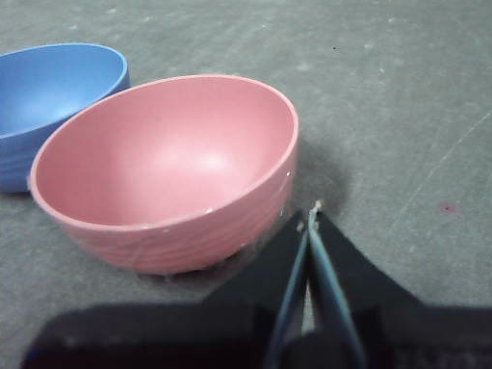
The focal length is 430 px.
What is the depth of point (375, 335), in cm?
6.1
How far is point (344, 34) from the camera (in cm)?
54.3
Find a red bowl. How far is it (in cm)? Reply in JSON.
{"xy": [170, 168], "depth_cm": 31.7}
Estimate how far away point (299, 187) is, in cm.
32.0
